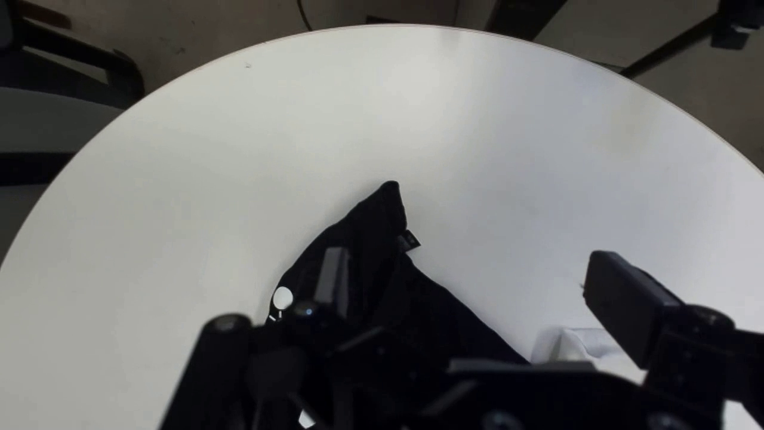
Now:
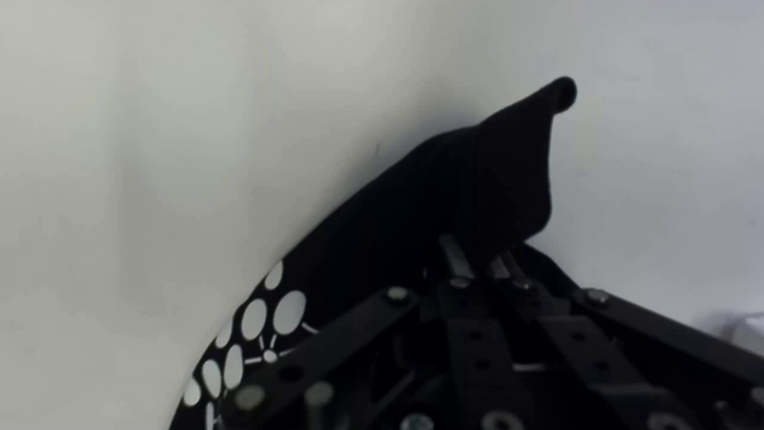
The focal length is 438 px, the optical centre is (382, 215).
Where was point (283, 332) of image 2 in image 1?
hidden
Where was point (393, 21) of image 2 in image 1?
[380, 163]
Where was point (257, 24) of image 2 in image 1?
[312, 162]
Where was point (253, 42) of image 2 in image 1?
[310, 170]
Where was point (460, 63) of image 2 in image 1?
[413, 184]
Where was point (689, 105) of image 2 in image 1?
[532, 210]
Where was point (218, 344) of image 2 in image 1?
hidden
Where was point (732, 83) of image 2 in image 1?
[553, 201]
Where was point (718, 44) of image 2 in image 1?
[544, 181]
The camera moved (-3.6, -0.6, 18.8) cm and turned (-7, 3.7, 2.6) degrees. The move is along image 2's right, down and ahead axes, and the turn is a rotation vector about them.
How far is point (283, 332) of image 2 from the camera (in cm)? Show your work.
In image 1: hidden, so can't triangulate
Estimated depth ~ 21.9 cm
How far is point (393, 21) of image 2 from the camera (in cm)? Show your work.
In image 1: (380, 163)
Lens distortion: small
With the camera's turn undone = (380, 163) rotated by (7, -3.7, -2.6) degrees = (348, 108)
Parallax in y = 108 - 21 = 87 px
Pixels from centre = 108 - 215 = -107 px
Depth = (focal length * move down - pixels from centre * move ahead) / parallax = (438 * (-0.6) - (-107) * 18.8) / 87 = (-262.8 - (-2011.6)) / 87 = 1748.8 / 87 = 20.1 cm
